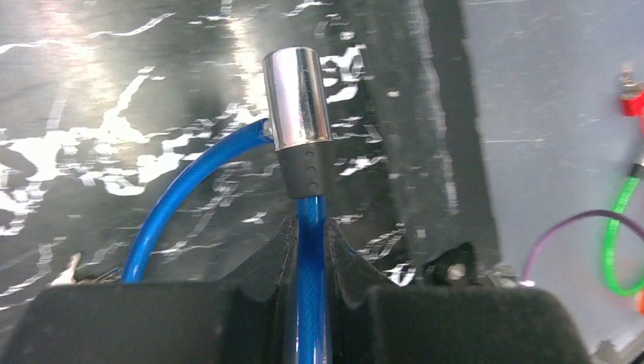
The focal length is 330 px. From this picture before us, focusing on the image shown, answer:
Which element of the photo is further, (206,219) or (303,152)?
(206,219)

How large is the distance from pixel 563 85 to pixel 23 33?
1.673 feet

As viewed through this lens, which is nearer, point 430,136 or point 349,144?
point 349,144

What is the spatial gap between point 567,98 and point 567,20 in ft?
0.294

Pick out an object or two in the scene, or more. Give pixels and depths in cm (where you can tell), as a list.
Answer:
- blue cable (310, 251)
- chrome cylinder (298, 99): 12.1 cm

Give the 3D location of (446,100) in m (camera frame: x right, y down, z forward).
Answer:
(0.130, -0.084, 0.324)

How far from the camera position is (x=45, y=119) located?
0.672 ft

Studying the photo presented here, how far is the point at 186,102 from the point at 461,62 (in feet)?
0.851

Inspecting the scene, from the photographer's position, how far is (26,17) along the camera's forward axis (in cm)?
19.2

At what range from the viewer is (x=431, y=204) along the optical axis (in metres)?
0.345

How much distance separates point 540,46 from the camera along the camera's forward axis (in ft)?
1.182

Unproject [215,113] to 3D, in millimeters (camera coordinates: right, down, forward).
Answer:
(-75, -53, 243)

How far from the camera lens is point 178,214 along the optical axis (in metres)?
0.247

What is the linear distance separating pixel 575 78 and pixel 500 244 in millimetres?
222

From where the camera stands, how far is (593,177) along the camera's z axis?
451 mm

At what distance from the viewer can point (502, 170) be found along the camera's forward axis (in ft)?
1.232

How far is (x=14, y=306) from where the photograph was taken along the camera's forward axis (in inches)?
8.59

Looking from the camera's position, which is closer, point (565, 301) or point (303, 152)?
point (303, 152)
